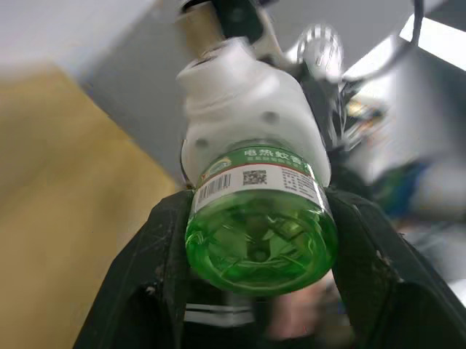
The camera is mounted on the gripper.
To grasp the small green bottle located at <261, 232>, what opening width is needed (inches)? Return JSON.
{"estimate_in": 1.4}
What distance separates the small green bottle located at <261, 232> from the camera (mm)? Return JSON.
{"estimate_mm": 72}
